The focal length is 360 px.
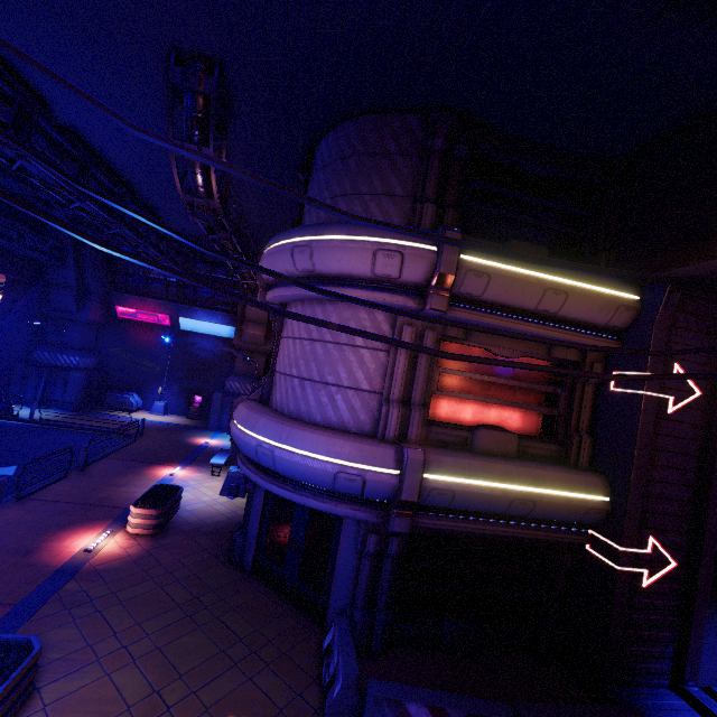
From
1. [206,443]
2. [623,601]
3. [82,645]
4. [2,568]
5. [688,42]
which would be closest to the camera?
[688,42]

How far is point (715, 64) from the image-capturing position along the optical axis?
255 inches

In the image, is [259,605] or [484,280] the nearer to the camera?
[484,280]

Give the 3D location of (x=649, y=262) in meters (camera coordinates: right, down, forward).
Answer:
(6.37, -2.10, 7.86)

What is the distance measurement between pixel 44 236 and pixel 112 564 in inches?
845

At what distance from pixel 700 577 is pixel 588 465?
318 cm

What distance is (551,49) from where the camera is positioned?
6723mm

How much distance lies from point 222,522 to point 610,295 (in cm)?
1359

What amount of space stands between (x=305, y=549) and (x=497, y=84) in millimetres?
11712

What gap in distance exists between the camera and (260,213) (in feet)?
56.0

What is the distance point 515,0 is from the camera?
19.7 feet

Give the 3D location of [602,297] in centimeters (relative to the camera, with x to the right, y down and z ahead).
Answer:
(552, -138, 812)

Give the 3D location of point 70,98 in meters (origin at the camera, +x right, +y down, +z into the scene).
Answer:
(-8.63, -7.79, 10.72)

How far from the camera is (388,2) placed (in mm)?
6383

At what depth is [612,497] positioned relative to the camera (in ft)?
26.8

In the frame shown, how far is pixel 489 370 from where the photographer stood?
9.02 meters

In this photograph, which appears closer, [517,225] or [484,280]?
[484,280]

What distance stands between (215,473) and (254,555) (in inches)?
329

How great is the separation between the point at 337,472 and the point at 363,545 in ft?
6.61

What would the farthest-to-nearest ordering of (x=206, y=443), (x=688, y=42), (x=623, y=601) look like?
(x=206, y=443)
(x=623, y=601)
(x=688, y=42)

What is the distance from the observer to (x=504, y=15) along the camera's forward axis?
6.25 m

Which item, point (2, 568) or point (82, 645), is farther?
point (2, 568)

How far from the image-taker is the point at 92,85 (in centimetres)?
998
